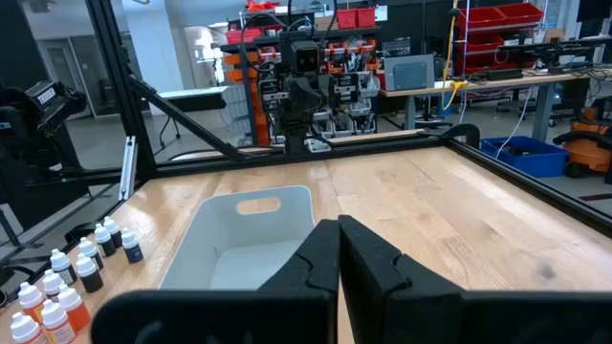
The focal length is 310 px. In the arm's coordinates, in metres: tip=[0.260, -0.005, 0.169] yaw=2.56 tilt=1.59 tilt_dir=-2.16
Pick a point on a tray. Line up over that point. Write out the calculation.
Tray: at (244, 238)
Spot straight below the gripper: below the picture
Error right in the picture: about -0.114 m
Error up in the picture: about 0.277 m
Picture right, in the arm's axes = (cos(yaw), sin(yaw)) = (cos(2.56), sin(2.56)) = (-0.836, 0.549)
Picture up, in the arm's axes = (-sin(yaw), cos(yaw)) = (-0.549, -0.836)
Move = error right * picture right + error up * picture up = -0.114 * (-0.836, 0.549) + 0.277 * (-0.549, -0.836) = (-0.057, -0.294) m
Goal = tip + move = (0.260, -0.005) + (-0.057, -0.294) = (0.203, -0.299) m
Length of the move = sqrt((-0.057)^2 + (-0.294)^2) = 0.299 m
Lined up before the move (within 0.02 m)? 0.299 >= 0.02, so no
